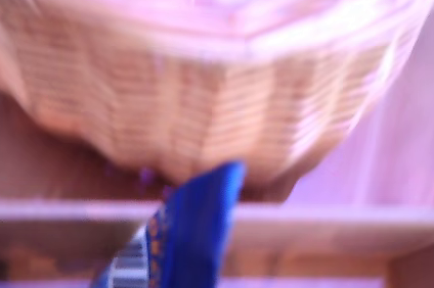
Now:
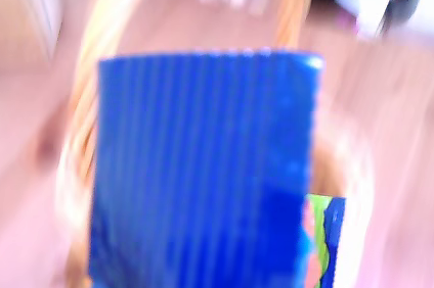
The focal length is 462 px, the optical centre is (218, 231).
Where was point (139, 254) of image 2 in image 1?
moved
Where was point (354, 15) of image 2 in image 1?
out of view
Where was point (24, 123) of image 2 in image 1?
out of view
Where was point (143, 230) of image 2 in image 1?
moved
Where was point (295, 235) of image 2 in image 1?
moved
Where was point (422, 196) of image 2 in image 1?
out of view
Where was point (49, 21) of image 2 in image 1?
out of view
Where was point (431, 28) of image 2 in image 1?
out of view
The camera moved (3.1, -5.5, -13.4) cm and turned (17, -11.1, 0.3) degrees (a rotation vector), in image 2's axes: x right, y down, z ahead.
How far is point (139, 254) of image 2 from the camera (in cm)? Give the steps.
Same point in image 1: it moved, so can't triangulate
Estimated depth: about 6.2 cm
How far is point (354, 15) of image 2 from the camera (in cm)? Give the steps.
Same point in image 1: out of view, so can't triangulate
Estimated depth: about 55.7 cm
